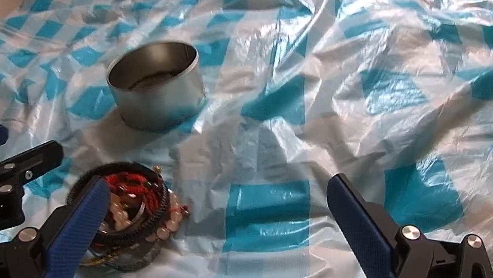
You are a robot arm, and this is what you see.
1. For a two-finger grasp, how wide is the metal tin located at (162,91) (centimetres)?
approx. 8.7 centimetres
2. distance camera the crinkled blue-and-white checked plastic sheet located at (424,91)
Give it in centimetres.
approx. 18.0 centimetres
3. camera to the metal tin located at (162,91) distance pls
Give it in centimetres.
approx. 23.1 centimetres
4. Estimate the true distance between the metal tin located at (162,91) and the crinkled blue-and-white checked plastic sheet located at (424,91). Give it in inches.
approx. 9.3 inches
